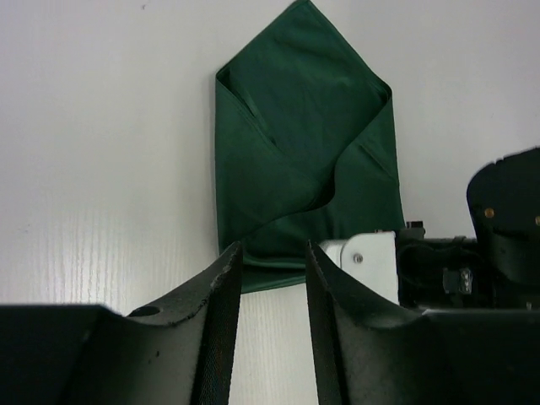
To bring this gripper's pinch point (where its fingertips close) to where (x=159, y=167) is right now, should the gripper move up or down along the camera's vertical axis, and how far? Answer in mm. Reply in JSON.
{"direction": "up", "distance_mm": 54}

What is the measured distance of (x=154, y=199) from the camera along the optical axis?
0.31 m

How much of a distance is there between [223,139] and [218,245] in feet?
0.35

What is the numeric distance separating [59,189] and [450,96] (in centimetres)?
49.8

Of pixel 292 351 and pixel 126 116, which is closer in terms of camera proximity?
pixel 126 116

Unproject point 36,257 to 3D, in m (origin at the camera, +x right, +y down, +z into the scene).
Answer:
(-0.201, 0.045, 0.276)

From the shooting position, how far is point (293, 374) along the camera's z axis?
34.5cm

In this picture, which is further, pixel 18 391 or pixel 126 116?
pixel 126 116

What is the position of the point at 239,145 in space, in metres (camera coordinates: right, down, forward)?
(-0.037, -0.061, 0.348)

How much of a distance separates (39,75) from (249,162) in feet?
0.67

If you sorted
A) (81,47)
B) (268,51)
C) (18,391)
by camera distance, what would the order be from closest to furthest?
(18,391)
(81,47)
(268,51)

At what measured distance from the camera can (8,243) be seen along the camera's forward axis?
270 millimetres

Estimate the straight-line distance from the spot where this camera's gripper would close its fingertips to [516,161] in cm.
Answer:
14.0

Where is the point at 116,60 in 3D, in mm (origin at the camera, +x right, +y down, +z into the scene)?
(-152, -138, 315)

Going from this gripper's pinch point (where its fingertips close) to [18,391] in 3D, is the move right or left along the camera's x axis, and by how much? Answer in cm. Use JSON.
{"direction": "left", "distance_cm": 2.2}

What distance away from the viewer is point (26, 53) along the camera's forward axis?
0.947 feet

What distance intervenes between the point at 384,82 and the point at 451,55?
145 mm

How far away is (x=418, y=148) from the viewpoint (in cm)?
43.8

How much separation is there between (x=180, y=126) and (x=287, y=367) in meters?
0.27

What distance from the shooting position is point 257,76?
36.3 cm

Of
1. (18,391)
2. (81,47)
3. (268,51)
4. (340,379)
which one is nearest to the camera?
(18,391)

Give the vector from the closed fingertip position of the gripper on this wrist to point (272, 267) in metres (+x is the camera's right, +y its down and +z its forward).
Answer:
(0.000, 0.045, 0.188)

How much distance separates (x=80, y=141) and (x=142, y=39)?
0.391ft

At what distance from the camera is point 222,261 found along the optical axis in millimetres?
118

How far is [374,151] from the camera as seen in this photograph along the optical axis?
0.40 metres

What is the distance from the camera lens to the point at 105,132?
305mm

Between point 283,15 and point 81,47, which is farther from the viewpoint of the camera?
point 283,15
